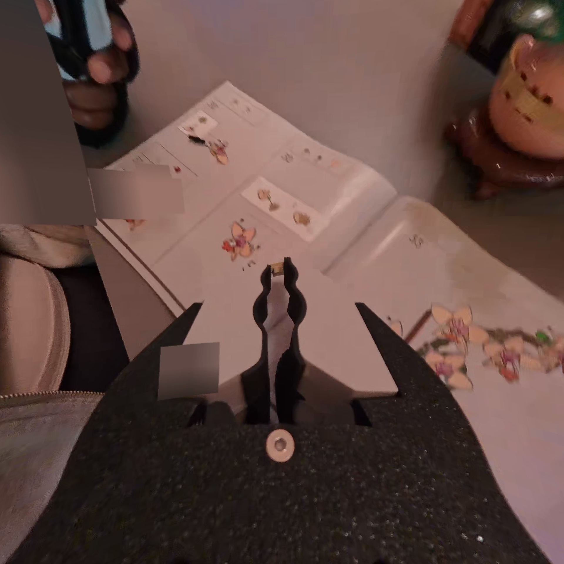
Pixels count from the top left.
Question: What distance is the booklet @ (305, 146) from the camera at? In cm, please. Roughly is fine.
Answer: 20 cm

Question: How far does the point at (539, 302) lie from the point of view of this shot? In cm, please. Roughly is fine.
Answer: 15 cm

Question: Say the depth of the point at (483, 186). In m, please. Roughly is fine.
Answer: 0.16 m

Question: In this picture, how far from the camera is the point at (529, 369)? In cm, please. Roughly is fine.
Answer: 14 cm

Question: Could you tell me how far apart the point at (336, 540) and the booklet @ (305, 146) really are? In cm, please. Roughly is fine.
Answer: 23 cm

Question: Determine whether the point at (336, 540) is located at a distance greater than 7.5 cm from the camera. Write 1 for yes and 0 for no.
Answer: 0

